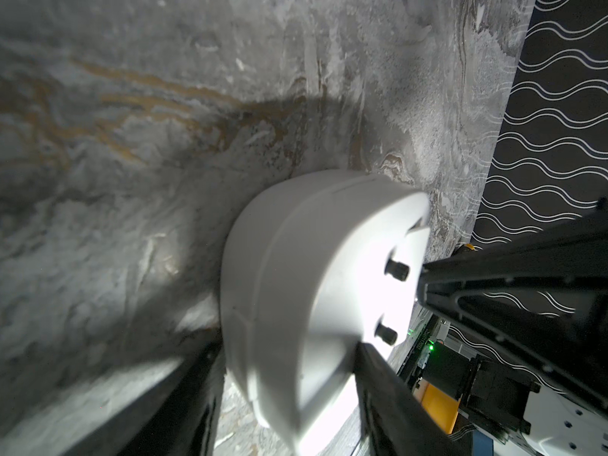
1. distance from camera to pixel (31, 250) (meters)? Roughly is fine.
approx. 0.05 m
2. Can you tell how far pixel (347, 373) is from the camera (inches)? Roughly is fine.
approx. 4 in
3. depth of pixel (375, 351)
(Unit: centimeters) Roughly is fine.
approx. 9 cm
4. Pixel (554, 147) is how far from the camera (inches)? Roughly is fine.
approx. 19 in
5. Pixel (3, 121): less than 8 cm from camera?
yes
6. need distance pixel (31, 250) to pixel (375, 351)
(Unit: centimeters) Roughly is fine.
approx. 10 cm
